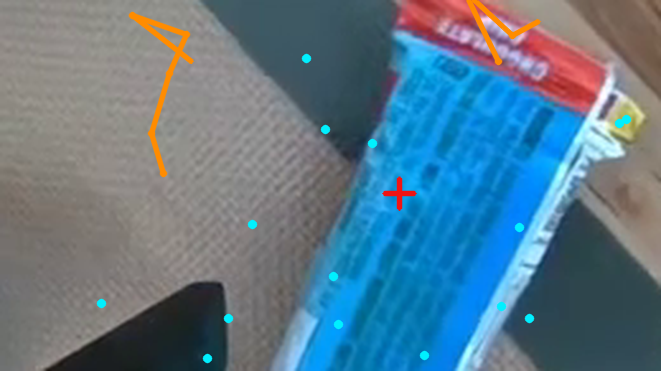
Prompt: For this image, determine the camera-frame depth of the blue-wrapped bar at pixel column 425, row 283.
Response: 126 mm

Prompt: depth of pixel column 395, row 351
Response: 128 mm

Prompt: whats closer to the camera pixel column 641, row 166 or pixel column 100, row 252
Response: pixel column 641, row 166

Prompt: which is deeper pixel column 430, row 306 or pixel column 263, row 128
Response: pixel column 263, row 128

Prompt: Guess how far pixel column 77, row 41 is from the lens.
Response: 161 mm

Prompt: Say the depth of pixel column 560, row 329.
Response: 141 mm

